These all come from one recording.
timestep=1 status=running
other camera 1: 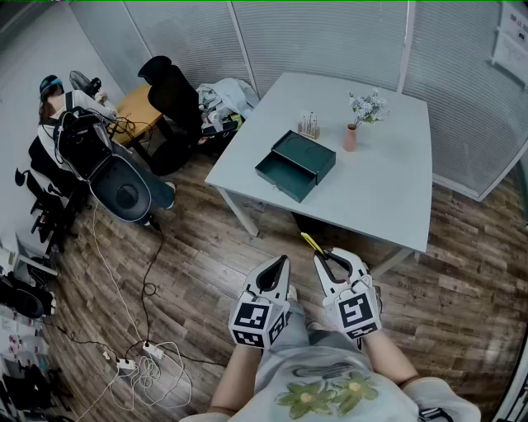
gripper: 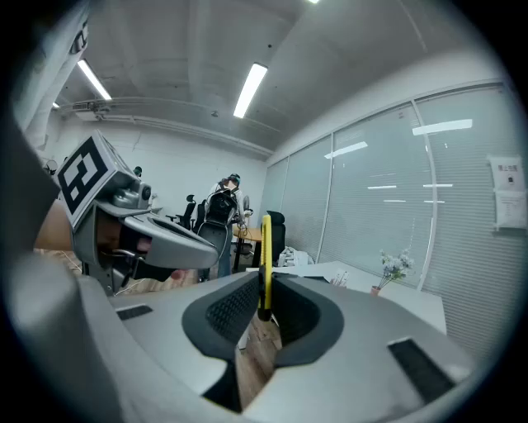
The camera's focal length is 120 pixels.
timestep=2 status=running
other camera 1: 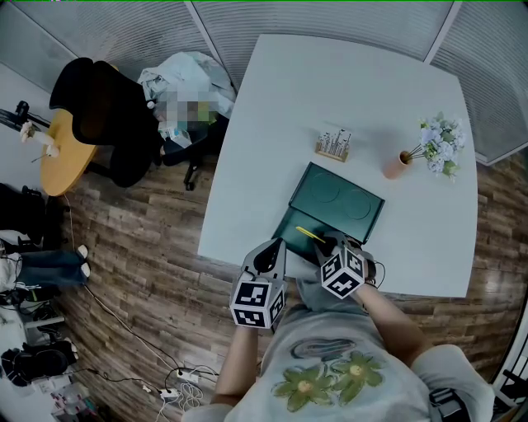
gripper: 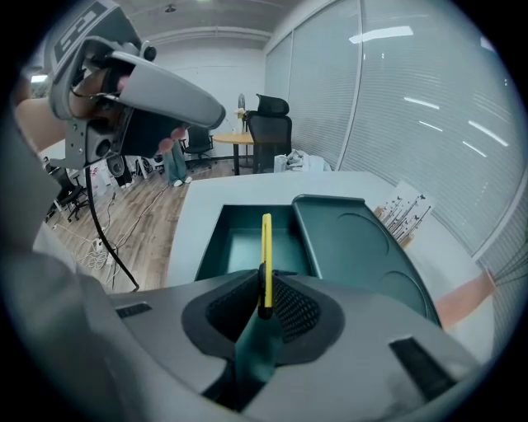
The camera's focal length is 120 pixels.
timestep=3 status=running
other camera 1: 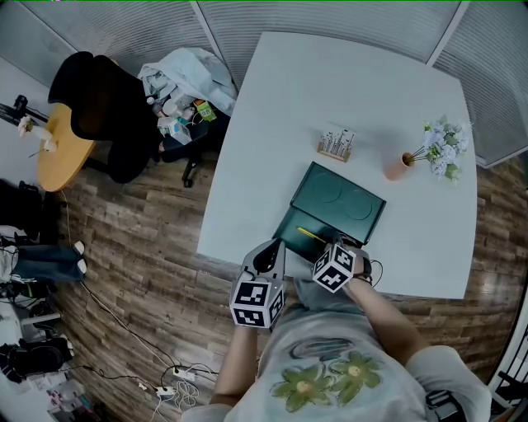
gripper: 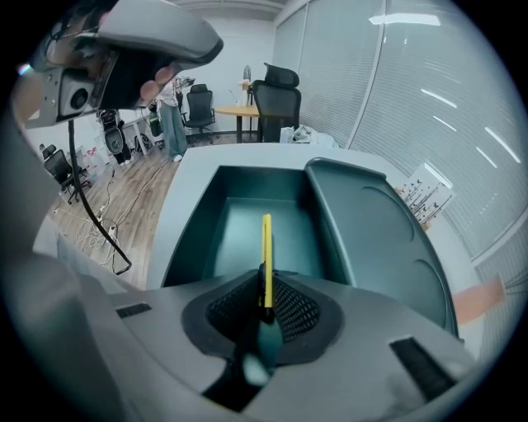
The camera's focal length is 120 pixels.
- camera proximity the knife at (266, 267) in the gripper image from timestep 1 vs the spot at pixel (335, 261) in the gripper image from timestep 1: knife at (266, 267) in the gripper image from timestep 1
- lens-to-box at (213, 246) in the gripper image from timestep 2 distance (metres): 0.15
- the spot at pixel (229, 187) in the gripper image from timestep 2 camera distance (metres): 0.36
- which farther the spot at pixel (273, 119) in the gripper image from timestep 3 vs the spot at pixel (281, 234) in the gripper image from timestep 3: spot at pixel (273, 119) in the gripper image from timestep 3
